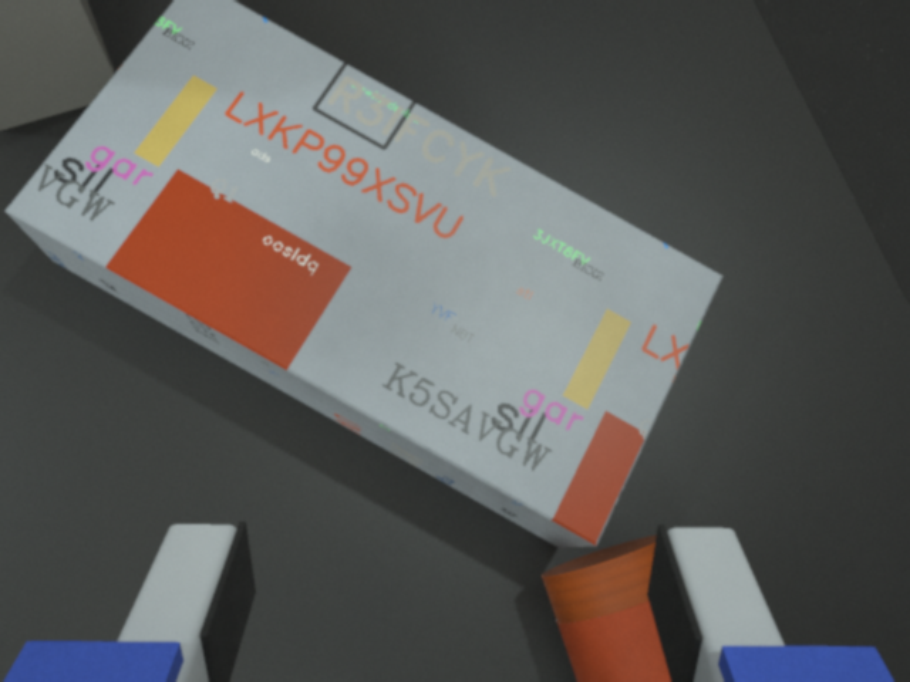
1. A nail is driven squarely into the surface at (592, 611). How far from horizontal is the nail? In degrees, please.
~48°
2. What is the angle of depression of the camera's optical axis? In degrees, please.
~73°
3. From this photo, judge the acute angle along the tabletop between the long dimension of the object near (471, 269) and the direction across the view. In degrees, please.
~29°
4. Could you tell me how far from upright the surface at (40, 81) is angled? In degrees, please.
~0°
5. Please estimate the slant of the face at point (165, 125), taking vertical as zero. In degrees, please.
~90°
